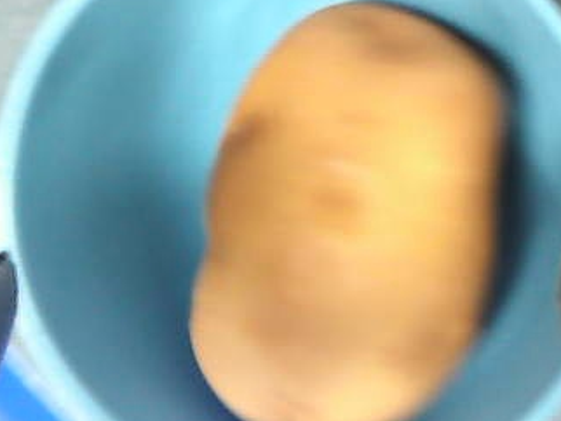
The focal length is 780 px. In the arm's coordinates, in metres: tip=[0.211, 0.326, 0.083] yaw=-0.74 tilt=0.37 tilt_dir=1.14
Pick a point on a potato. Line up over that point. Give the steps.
Potato: at (349, 218)
Where the gripper would land: (331, 215)
Error right in the image ≈ 0.008 m
Error up in the image ≈ 0.007 m
Image right, in the arm's axes = (cos(yaw), sin(yaw)) = (cos(-0.74), sin(-0.74)) = (0.738, -0.674)
Image up, in the arm's axes = (-sin(yaw), cos(yaw)) = (0.674, 0.738)
Move = error right × image right + error up × image up = 0.008 × (0.738, -0.674) + 0.007 × (0.674, 0.738) = (0.011, 0.000) m
Target = tip + move = (0.211, 0.326) + (0.011, 0.000) = (0.222, 0.326) m
Distance to move = √(0.011² + 0.000²) = 0.011 m
Already lined up (within 0.02 m)? 0.011 < 0.02, so yes
